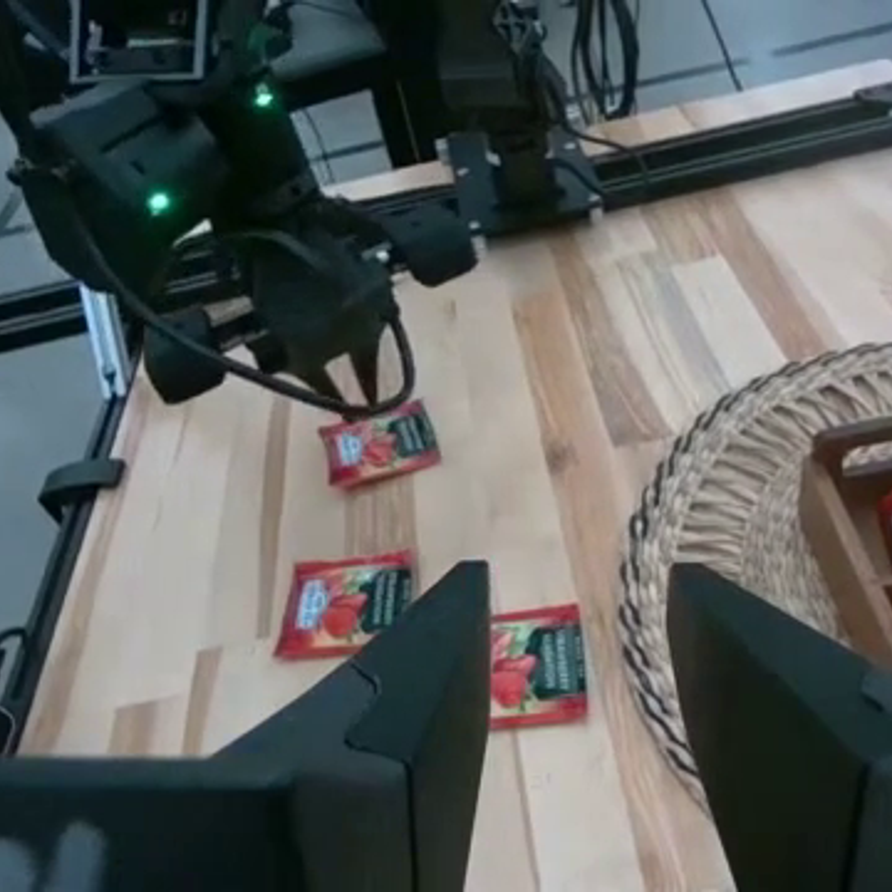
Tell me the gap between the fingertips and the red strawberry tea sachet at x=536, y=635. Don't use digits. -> Three hundred twenty-seven millimetres.
